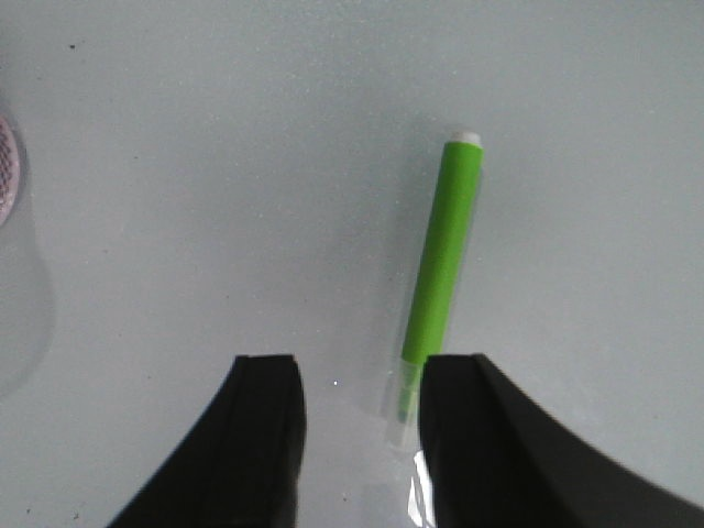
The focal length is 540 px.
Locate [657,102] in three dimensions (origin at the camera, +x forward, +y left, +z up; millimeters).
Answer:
(224, -126, 61)

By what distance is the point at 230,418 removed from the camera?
90 millimetres

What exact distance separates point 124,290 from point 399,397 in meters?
0.130

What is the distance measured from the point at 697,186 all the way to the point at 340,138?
0.148 m

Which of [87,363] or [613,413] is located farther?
[87,363]

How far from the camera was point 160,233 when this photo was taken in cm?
24.2

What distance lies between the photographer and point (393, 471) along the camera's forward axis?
23.3 cm

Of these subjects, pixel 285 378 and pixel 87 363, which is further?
pixel 87 363

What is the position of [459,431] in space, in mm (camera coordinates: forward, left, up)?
(89, -18, -30)

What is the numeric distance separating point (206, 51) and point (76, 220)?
95 mm

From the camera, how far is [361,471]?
23.5cm

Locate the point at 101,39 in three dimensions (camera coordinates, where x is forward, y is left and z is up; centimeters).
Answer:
(24.4, 11.0, 9.5)

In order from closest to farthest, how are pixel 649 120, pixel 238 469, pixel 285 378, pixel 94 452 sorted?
pixel 238 469
pixel 285 378
pixel 649 120
pixel 94 452

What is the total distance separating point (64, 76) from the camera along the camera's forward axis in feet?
0.806

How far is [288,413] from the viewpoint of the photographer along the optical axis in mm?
94

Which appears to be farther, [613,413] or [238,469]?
[613,413]

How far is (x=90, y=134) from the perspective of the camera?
24.4 cm

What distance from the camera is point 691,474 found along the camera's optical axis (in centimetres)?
22.2

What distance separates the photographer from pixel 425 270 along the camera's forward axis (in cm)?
22.4

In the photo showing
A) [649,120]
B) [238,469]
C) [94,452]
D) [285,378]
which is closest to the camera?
[238,469]

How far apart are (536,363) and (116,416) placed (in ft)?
0.607

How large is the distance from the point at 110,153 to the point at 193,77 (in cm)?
5.0

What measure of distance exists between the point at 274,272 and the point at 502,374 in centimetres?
15.0
